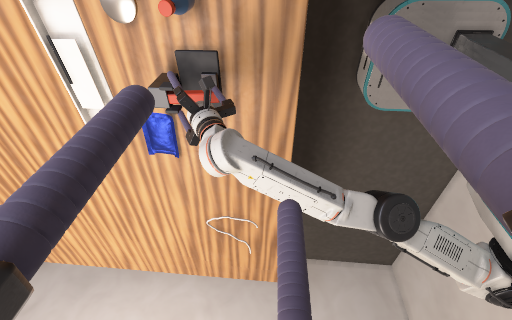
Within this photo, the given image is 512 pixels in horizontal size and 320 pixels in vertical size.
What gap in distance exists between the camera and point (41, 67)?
770 mm

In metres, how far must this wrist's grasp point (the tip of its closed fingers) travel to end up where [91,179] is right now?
0.086

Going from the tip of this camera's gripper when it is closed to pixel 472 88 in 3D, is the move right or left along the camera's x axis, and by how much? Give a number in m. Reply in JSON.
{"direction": "right", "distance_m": 0.037}

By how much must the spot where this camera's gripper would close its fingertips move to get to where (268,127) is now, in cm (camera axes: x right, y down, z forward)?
(3.6, -8.9, 69.7)

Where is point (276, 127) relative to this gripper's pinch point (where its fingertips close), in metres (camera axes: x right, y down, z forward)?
(0.062, -0.088, 0.694)

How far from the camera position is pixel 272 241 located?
1278 mm

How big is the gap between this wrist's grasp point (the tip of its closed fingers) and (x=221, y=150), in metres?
0.329

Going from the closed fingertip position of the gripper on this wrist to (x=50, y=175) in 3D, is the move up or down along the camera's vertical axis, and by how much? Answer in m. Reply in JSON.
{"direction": "down", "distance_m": 0.024}

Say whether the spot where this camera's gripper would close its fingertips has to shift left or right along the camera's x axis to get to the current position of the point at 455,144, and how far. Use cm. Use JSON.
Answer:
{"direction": "right", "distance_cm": 3.3}

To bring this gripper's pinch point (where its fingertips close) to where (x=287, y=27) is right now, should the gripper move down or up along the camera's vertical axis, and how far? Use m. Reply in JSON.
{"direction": "up", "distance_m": 0.315}

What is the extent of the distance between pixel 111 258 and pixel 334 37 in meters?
1.831

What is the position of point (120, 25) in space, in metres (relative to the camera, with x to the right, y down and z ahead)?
(-0.360, -0.358, 0.670)

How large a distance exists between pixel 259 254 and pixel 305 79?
1.031 m

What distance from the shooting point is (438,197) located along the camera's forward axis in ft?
6.584

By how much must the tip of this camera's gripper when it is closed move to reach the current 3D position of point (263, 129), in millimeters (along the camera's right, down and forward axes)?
(19, -83, 704)

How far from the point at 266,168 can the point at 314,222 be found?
79.92 inches

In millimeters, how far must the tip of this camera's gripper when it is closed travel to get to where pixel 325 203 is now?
408

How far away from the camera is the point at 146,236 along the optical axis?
135.8 centimetres

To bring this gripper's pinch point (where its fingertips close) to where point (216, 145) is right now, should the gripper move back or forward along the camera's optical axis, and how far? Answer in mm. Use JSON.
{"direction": "forward", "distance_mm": 328}

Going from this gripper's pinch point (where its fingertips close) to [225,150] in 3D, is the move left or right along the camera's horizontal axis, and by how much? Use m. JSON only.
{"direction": "left", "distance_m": 0.062}
